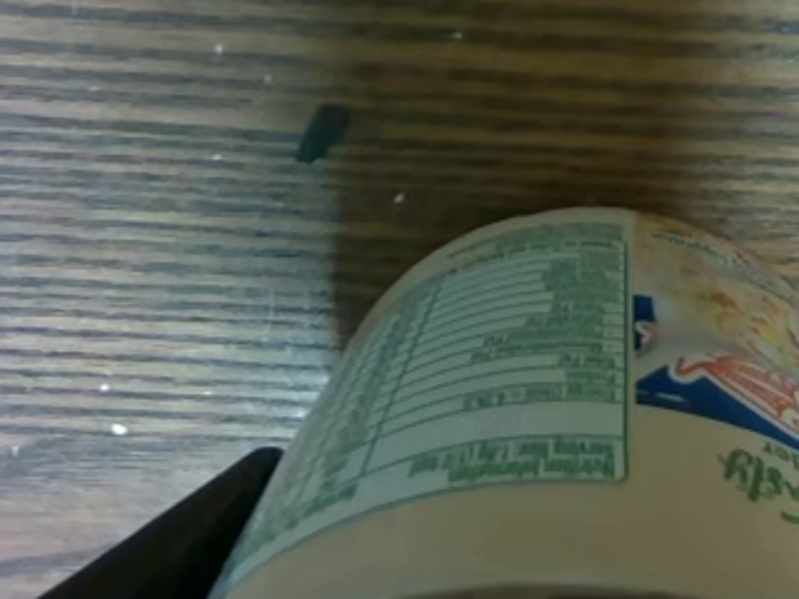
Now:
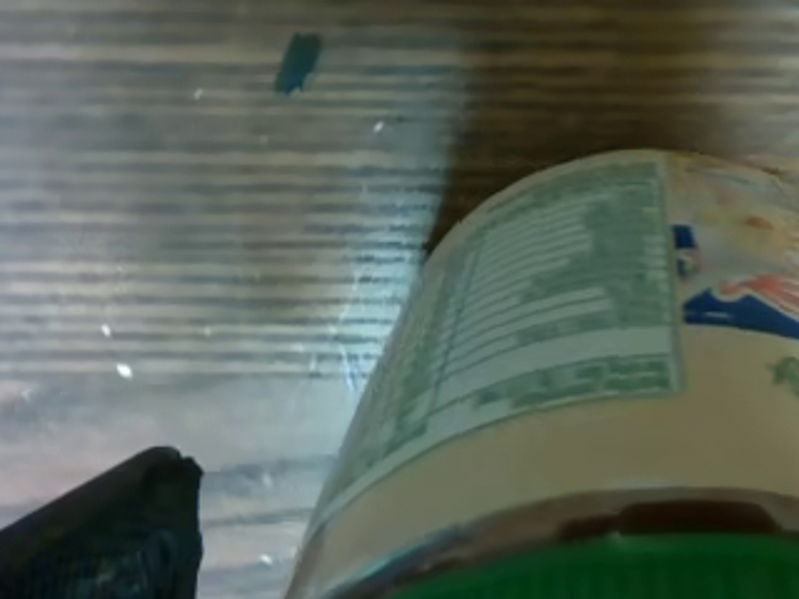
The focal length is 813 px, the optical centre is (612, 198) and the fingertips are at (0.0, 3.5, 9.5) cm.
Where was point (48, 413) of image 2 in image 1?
[36, 468]
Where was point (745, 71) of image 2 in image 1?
[765, 157]
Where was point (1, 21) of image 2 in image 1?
[24, 76]
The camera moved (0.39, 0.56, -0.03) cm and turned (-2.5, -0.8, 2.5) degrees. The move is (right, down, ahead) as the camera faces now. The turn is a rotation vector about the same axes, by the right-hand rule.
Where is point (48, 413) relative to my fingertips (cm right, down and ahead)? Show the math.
Same point in image 1: (36, 468)
Lens distortion: small
Corrected for the turn = (36, 468) rotated by (2.5, 0.8, -2.5) degrees = (72, 451)
Disparity in y = 451 − 413 = 38 px
Pixels from centre = 451 − 198 = 253 px
Depth = (focal length × move down − pixels from centre × move ahead) / disparity = (813 × 0.56 − 253 × (-0.03)) / 38 = (455.28 − (-7.59)) / 38 = 462.87 / 38 = 12.2 cm
Right of the camera ≈ -8.6 cm
Down from the camera ≈ 3.3 cm
Offset = (right, down, depth) − fingertips = (-8.6, 3.3, 12.2) − (0.0, 3.5, 9.5) = (-8.6, -0.2, 2.7) cm
Is that point where the fingertips would close? no
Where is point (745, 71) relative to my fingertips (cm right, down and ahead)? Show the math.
Same point in image 1: (765, 157)
Lens distortion: small
Corrected for the turn = (765, 157) rotated by (2.5, 0.8, -2.5) degrees = (775, 114)
Disparity in y = 114 − 71 = 43 px
Pixels from centre = 114 − 198 = -84 px
Depth = (focal length × move down − pixels from centre × move ahead) / disparity = (813 × 0.56 − (-84) × (-0.03)) / 43 = (455.28 − 2.52) / 43 = 452.76 / 43 = 10.5 cm
Right of the camera = (x − centre x) × depth / focal length = (745 − 612) × 10.5 / 813 = 1.7 cm
Down from the camera = (y − centre y) × depth / focal length = (71 − 198) × 10.5 / 813 = -1.6 cm
Offset = (right, down, depth) − fingertips = (1.7, -1.6, 10.5) − (0.0, 3.5, 9.5) = (1.7, -5.1, 1.0) cm
Is that point where the fingertips would close? no
